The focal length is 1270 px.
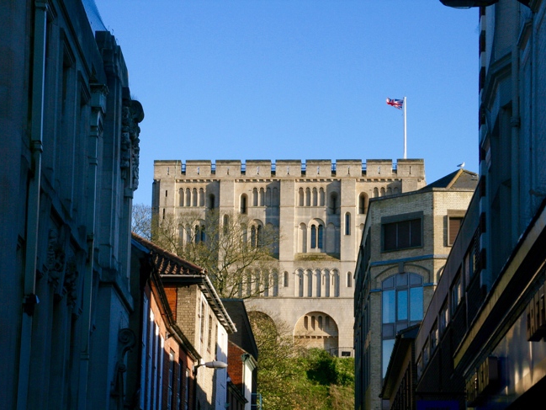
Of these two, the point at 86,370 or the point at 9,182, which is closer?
the point at 9,182

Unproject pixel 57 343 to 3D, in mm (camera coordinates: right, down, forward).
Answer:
(-2966, 1912, 17476)

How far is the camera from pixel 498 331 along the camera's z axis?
1545cm

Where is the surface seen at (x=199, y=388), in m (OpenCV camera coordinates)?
(-2.35, 5.89, 40.71)

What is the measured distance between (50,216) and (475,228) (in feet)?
27.5

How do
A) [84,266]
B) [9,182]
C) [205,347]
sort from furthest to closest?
[205,347] > [84,266] > [9,182]

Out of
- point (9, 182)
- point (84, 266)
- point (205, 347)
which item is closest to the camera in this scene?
point (9, 182)

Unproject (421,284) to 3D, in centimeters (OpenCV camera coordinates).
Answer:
(605, 323, 5171)

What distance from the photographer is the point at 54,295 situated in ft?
55.8

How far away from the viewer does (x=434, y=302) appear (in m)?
31.0

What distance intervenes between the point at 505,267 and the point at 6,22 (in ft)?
20.2

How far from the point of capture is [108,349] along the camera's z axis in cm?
2221

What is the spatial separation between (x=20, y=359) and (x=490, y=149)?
335 inches

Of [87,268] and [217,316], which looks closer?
[87,268]

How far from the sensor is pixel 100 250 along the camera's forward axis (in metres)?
22.3

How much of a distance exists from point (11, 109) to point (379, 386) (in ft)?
138

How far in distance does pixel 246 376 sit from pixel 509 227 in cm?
4162

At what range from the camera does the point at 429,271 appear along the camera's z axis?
169ft

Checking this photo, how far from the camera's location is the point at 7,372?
42.6 ft

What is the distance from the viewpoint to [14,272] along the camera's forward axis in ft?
43.8

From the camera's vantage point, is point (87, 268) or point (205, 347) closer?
point (87, 268)

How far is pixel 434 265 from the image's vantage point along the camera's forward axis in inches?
2032

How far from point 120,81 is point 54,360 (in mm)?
7816
